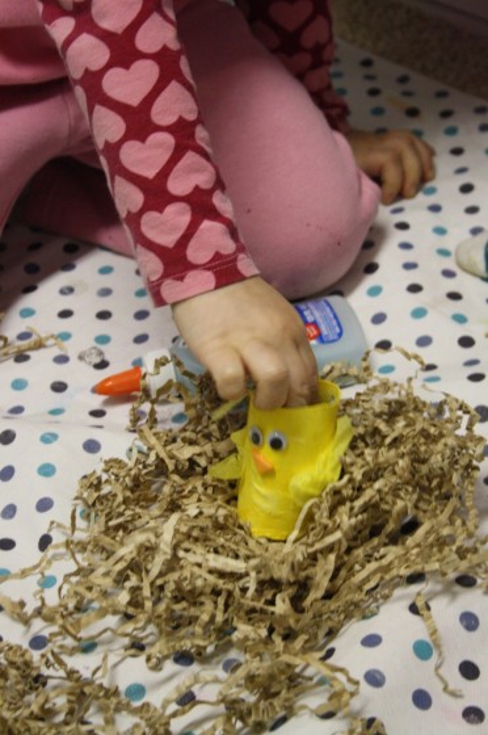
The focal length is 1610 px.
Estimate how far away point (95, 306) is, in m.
0.937
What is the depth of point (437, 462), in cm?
76.6
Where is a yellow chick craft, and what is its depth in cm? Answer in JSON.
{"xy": [286, 461], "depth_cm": 74.5}
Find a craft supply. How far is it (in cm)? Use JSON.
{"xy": [319, 327], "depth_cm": 86.6}
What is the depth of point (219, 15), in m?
0.979
